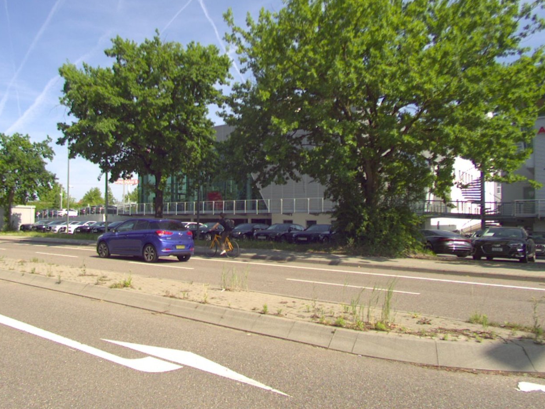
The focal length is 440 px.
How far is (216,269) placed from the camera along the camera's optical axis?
41.7ft

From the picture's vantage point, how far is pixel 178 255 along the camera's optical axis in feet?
42.9

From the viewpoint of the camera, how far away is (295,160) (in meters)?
21.8

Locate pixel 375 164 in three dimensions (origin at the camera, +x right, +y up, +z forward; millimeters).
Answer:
(4346, 1651, 19765)

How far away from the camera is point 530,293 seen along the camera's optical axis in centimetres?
1021

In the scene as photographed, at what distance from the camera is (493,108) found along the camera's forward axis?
1503 centimetres

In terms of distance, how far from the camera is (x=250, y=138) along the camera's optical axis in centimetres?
1845

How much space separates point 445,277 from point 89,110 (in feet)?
57.4

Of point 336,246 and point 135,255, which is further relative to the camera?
point 336,246

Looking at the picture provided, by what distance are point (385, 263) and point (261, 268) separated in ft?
14.4

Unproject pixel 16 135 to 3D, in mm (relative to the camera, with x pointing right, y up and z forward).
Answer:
(-23640, 6239, 37756)

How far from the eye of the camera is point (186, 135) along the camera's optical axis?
25.3 meters

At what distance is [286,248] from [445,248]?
7.94m

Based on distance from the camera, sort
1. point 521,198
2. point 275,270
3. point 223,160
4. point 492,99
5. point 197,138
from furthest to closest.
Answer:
point 521,198 → point 197,138 → point 223,160 → point 492,99 → point 275,270

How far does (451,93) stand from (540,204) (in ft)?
69.2

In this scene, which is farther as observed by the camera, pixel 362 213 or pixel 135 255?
pixel 362 213

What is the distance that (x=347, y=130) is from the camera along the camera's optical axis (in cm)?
1919

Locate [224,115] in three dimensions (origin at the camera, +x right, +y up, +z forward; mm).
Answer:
(-2061, 3716, 18738)

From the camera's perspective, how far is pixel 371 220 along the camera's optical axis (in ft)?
62.0

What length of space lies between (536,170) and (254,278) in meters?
28.2

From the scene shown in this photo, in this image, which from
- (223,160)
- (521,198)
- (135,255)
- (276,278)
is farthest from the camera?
(521,198)

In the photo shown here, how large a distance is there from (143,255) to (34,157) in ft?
105

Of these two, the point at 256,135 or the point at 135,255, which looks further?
the point at 256,135
